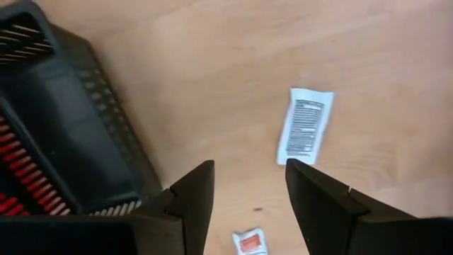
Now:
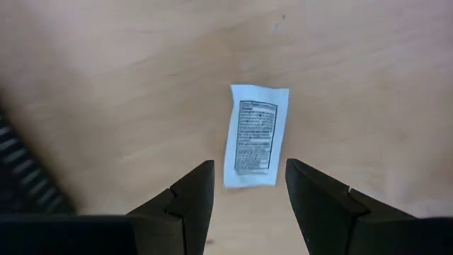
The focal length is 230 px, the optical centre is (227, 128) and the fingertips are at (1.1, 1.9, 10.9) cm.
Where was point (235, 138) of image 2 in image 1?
[289, 127]
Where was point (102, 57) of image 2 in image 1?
[198, 65]
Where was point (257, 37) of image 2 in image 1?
[315, 54]
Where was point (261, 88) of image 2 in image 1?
[313, 91]
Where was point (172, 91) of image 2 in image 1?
[246, 91]
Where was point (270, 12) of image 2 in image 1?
[325, 37]
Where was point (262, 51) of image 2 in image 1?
[317, 64]
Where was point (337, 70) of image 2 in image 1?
[370, 80]
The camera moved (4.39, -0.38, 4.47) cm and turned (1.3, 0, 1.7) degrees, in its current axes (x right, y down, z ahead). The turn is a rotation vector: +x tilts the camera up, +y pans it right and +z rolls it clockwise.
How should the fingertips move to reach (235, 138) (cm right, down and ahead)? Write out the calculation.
In image 1: (289, 127)
Lens distortion: small
With the camera's turn undone = (289, 127) rotated by (-1.3, 0, -1.7) degrees = (289, 130)
Shift in x = 289 − 235 = 54 px
Pixels from centre = 289 − 227 = 62 px
Depth = (focal length × move right − pixels from centre × move ahead) / shift = (230 × 4.39 − 62 × 4.47) / 54 = (1009.7 − 277.14) / 54 = 732.56 / 54 = 13.6 cm
Right of the camera = (x − centre x) × depth / focal length = (235 − 227) × 13.6 / 230 = 0.5 cm
Down from the camera = (y − centre y) × depth / focal length = (138 − 128) × 13.6 / 230 = 0.6 cm
Offset = (right, down, depth) − fingertips = (0.5, 0.6, 13.6) − (1.1, 1.9, 10.9) = (-0.6, -1.3, 2.7) cm
Between the fingers? no
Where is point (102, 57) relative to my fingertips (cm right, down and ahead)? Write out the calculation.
In image 1: (198, 65)
Lens distortion: small
With the camera's turn undone = (198, 65) rotated by (-1.3, 0, -1.7) degrees = (196, 71)
Shift in x = 196 − 102 = 94 px
Pixels from centre = 196 − 227 = -31 px
Depth = (focal length × move right − pixels from centre × move ahead) / shift = (230 × 4.39 − (-31) × 4.47) / 94 = (1009.7 − (-138.57)) / 94 = 1148.27 / 94 = 12.2 cm
Right of the camera = (x − centre x) × depth / focal length = (102 − 227) × 12.2 / 230 = -6.6 cm
Down from the camera = (y − centre y) × depth / focal length = (57 − 128) × 12.2 / 230 = -3.8 cm
Offset = (right, down, depth) − fingertips = (-6.6, -3.8, 12.2) − (1.1, 1.9, 10.9) = (-7.7, -5.7, 1.3) cm
Between the fingers? no
